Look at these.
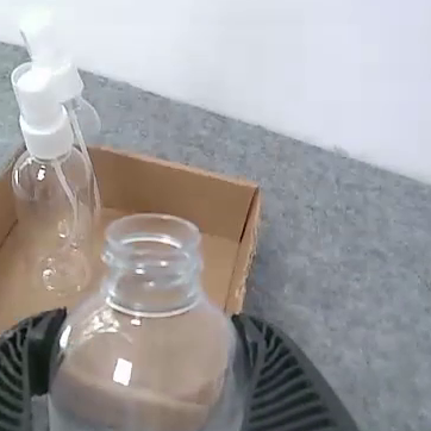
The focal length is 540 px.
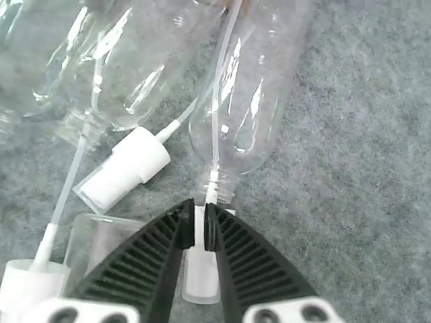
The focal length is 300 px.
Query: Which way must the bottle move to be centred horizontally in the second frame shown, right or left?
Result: Right.
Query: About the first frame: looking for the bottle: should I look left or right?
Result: Left.
